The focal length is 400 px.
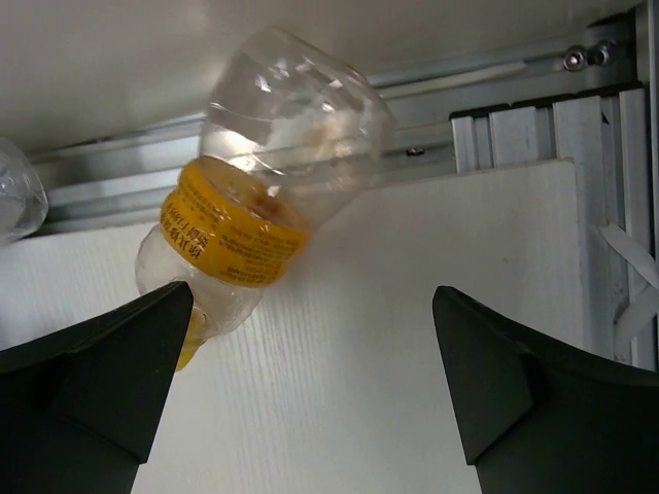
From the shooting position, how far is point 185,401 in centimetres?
22.1

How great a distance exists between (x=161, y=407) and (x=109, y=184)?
146 mm

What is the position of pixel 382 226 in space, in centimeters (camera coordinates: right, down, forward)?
(2.5, -1.3, 19.4)

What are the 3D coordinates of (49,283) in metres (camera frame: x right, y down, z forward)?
(-0.155, 0.017, 0.221)

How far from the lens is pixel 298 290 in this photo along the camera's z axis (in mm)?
204

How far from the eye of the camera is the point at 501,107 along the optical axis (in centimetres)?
19.7

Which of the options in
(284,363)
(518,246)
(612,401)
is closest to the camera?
(612,401)

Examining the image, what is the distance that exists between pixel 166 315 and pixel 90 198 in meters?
0.135

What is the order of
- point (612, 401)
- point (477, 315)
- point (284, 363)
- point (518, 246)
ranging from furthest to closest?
point (284, 363), point (518, 246), point (477, 315), point (612, 401)

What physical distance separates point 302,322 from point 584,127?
168 millimetres

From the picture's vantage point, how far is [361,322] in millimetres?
202

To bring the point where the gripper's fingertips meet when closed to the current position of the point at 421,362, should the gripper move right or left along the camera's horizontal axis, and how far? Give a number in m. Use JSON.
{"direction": "right", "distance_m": 0.052}

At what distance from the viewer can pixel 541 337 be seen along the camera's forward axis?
3.77 inches

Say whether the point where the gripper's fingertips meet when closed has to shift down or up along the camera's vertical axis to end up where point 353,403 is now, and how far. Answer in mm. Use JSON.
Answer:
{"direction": "down", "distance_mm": 62}

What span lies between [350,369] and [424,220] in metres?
0.084

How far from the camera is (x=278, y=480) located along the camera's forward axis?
22.1 cm

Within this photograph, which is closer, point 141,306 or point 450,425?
point 141,306

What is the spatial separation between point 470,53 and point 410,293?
0.124 m

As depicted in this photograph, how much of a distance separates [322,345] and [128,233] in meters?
0.118

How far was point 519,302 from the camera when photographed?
7.52 inches

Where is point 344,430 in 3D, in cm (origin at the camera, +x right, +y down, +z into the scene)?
(0.8, 9.3, 21.1)

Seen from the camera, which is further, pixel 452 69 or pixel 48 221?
pixel 48 221

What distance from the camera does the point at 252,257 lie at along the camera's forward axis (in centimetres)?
14.7

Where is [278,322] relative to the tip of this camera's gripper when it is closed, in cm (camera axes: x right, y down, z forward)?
(-2.0, 1.9, 5.8)

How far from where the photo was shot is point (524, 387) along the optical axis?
0.082m

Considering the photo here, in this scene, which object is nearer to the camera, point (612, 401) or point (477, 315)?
point (612, 401)

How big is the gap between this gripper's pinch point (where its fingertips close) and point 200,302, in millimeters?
44
